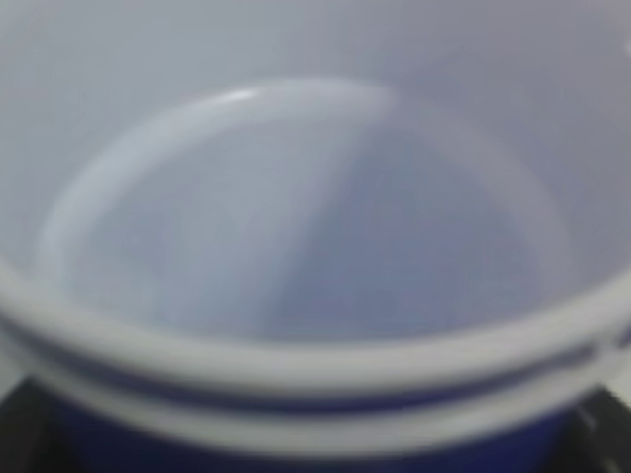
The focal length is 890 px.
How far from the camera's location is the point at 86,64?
108mm

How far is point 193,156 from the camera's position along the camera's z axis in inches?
4.85

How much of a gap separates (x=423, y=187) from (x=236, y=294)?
0.032 m

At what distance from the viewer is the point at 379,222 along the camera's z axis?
13.3cm

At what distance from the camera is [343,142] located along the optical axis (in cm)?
12.7

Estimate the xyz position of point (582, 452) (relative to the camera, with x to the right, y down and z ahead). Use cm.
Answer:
(2.5, 2.0, 8.7)

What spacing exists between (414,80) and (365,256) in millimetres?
29

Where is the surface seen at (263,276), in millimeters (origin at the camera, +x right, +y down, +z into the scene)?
(-8, 6, 136)

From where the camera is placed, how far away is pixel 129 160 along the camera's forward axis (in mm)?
118

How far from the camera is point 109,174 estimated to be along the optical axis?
117 millimetres

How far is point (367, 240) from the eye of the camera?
0.135m

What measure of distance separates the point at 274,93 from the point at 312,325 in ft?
0.123

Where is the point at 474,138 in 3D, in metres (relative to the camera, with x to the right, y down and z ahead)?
(0.022, -0.014, 0.123)

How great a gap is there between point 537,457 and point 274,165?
0.177 feet

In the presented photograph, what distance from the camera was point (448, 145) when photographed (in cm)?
12.5

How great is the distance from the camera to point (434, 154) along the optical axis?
0.126 meters
